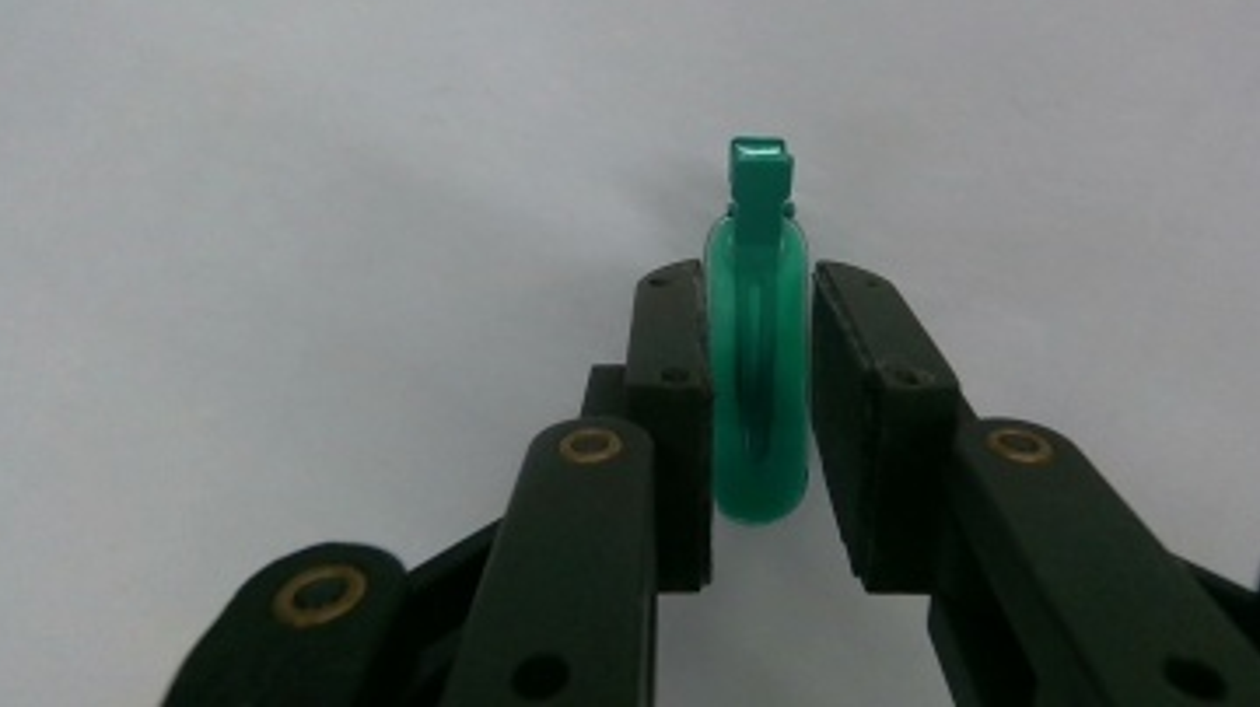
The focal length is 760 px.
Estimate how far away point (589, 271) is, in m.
0.13
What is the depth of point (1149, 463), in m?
0.13
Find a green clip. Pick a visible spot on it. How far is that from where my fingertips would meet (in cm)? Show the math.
Where the fingertips would meet: pixel (759, 330), depth ≈ 11.2 cm
Green clip: pixel (761, 376), depth ≈ 9.6 cm
Forward = object depth - fingertip depth = 9.6 - 11.2 = -1.6 cm
Right of the fingertips ≈ -0.1 cm
Down from the fingertips ≈ 0.5 cm
Distance = √(forward² + right² + down²) = √((-1.6)² + (-0.1)² + 0.5²) = 1.7 cm
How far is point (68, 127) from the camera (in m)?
0.14
